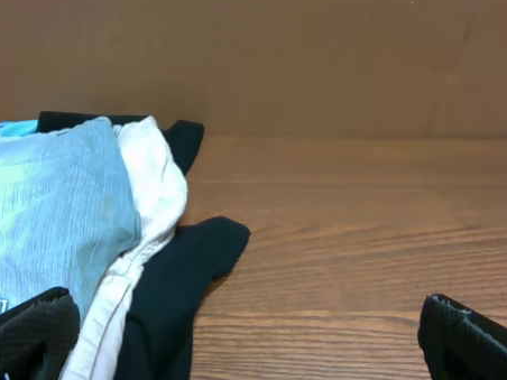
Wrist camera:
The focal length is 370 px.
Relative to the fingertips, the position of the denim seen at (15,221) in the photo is higher.
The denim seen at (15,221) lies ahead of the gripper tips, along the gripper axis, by 0.16 meters.
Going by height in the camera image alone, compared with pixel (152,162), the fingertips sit lower.
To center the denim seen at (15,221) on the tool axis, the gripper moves 0.18 meters left and 0.08 meters down.
